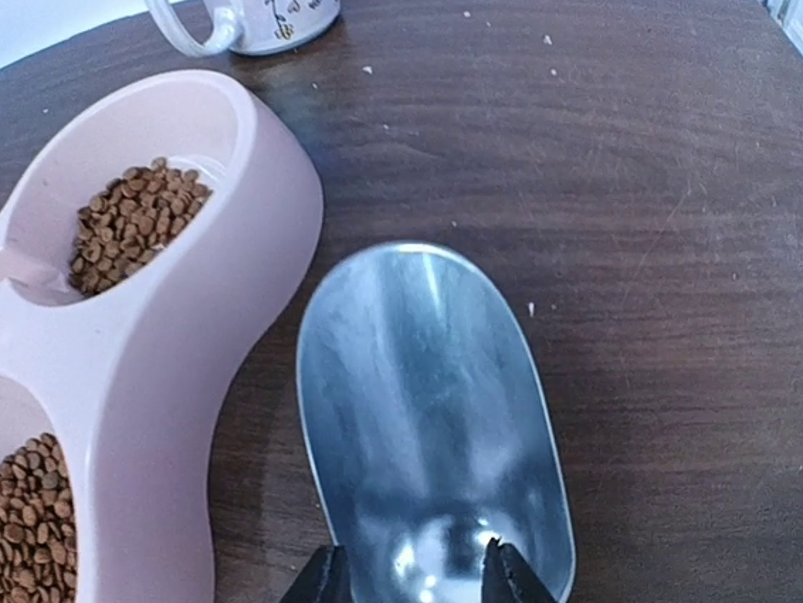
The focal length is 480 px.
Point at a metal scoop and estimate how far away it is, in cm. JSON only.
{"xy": [433, 454], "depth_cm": 11.1}
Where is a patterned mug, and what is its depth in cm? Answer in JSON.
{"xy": [266, 13], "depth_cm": 24.3}
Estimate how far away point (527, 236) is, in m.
0.195
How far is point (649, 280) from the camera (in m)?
0.180
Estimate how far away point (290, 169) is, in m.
0.185
